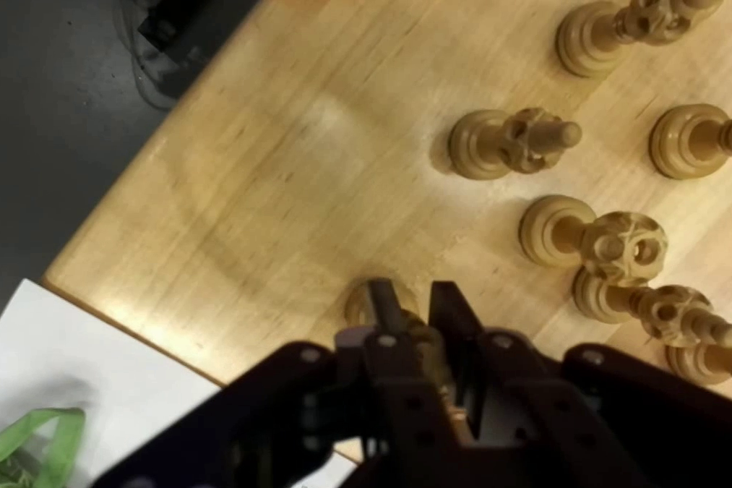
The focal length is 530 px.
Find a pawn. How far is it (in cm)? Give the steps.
Location: (696, 136)
Edge pixels: (714, 106), (720, 167)
Span in pixels = √((720 − 714)² + (167 − 106)²) = 61 px
Physical span ≈ 2.4 cm
Distance from the camera = focal length × physical span ÷ span in pixels = 530 × 2.4 ÷ 61 = 20.9 cm
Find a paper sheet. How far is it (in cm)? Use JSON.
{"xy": [57, 360], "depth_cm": 22.1}
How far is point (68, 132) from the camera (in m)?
1.177
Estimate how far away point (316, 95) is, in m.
0.211
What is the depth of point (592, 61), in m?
0.203
